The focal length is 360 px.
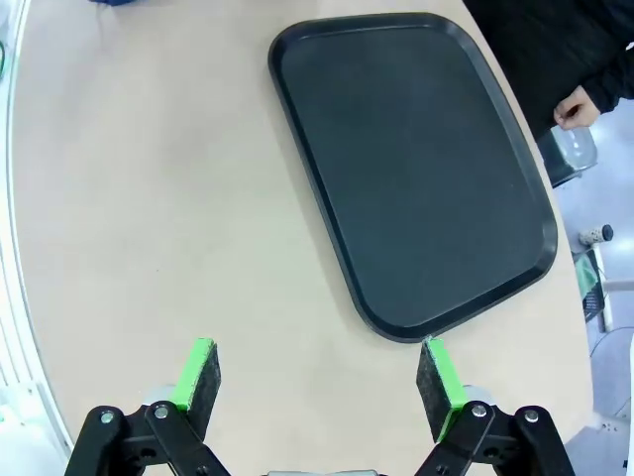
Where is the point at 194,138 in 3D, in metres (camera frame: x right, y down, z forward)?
(-0.116, -0.102, 0.312)

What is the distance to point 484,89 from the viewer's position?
37.4 cm

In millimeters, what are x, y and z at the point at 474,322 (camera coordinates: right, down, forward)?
(160, 78, 340)

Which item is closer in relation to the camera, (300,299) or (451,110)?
(300,299)

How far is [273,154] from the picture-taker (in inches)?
12.75

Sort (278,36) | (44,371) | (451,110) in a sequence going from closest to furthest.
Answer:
(44,371) < (278,36) < (451,110)

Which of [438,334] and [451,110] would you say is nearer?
[438,334]

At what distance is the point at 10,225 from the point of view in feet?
0.878

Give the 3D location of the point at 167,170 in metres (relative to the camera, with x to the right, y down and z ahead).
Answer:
(-0.138, -0.071, 0.305)

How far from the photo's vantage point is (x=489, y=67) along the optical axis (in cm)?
37.0

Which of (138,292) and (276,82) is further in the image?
(276,82)

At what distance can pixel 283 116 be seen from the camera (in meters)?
0.330

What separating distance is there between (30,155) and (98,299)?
0.176 metres

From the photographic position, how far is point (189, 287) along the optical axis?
0.297 m

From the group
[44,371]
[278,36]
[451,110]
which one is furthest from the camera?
[451,110]

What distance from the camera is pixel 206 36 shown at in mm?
327

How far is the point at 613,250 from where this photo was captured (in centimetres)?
143.1

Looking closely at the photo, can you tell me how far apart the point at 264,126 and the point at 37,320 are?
29.3 cm

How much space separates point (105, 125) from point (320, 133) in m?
0.216

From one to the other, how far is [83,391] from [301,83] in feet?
1.204

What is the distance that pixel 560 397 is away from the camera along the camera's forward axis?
1.154 ft

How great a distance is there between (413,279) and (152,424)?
28.4cm

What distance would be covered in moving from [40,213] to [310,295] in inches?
11.00
